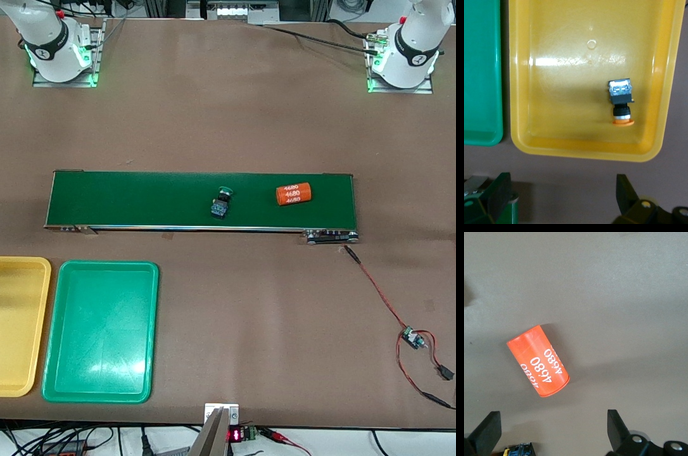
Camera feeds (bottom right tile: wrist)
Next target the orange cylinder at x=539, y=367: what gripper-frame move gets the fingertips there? left: 2.1 centimetres, up: 3.3 centimetres and forward: 5.1 centimetres
